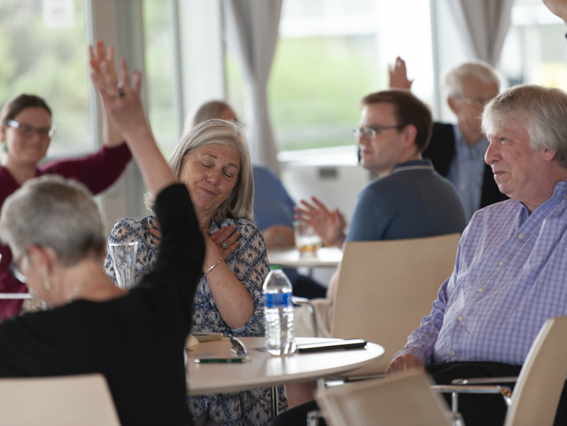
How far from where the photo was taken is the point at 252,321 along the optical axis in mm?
5293

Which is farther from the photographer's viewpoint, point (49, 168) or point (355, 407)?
point (49, 168)

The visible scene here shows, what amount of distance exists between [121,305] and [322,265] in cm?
489

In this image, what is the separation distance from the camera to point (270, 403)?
5211mm

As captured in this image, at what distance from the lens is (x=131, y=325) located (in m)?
3.02

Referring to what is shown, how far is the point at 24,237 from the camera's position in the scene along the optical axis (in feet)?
10.3

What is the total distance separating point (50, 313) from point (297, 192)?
976 cm

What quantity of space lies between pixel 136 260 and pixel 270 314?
70 centimetres

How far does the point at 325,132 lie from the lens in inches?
587

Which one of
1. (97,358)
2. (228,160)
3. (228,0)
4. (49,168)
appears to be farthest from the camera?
(228,0)

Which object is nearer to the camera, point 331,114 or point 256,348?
point 256,348

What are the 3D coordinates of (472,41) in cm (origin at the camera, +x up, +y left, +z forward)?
(147, -162, 1427)

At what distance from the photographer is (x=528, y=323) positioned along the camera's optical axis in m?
4.77

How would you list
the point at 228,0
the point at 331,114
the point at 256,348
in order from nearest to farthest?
the point at 256,348
the point at 228,0
the point at 331,114

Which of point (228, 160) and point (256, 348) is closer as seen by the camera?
point (256, 348)

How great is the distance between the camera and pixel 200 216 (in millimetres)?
5514

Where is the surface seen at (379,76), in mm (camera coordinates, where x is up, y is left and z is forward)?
(1291, -906, 15715)

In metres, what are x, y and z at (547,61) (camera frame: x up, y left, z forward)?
(1.48, -2.58, 16.25)

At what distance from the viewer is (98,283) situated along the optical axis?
127 inches

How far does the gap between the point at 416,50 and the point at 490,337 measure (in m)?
11.0

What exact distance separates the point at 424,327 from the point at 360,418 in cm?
235

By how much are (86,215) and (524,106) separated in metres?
2.29

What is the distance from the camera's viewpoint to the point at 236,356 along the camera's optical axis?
436 cm
